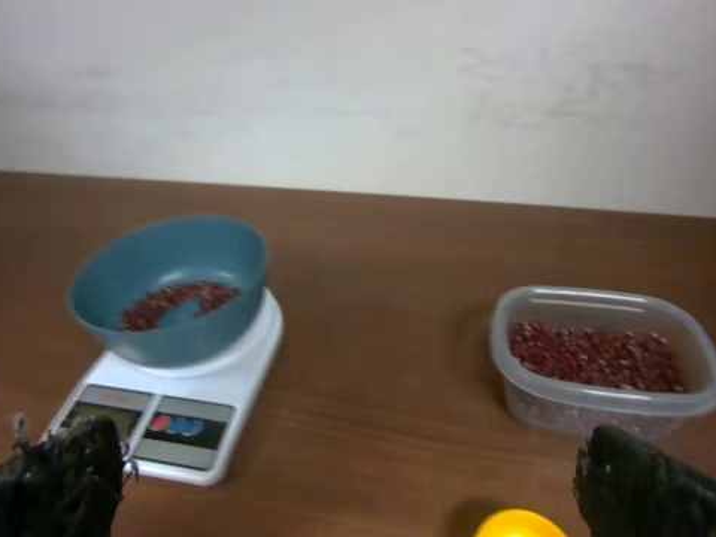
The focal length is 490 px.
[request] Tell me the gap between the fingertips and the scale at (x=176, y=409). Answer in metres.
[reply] 0.347
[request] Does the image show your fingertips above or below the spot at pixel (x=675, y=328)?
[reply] Below
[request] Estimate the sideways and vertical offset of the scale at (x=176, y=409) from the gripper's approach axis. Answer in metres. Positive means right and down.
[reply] [-0.150, 0.200]
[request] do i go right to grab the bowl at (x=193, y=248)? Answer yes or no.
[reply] No
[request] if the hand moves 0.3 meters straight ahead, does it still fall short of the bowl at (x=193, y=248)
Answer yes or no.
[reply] Yes
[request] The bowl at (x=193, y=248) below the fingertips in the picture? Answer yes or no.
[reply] No
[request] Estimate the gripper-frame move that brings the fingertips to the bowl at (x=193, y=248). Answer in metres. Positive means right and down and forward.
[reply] [-0.170, 0.116, 0.384]
